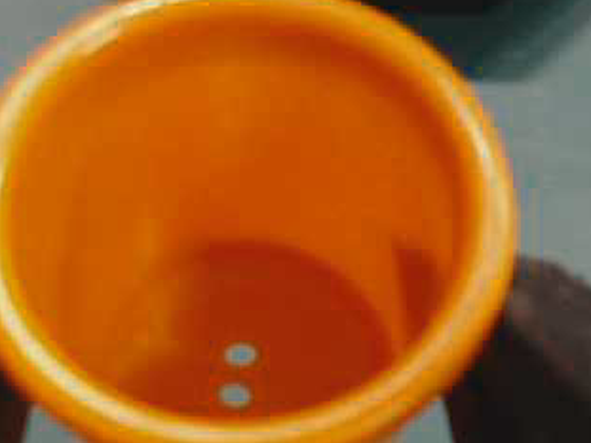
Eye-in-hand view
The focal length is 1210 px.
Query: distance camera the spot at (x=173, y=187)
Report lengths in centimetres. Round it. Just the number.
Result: 15
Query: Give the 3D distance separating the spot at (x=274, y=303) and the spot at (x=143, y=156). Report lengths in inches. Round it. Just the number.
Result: 1
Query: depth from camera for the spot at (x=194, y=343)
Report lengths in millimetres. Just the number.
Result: 161
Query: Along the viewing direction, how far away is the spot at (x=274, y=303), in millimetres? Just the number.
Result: 161
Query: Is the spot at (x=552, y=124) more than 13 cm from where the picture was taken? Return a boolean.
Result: True
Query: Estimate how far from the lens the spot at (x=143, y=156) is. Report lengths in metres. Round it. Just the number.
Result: 0.14
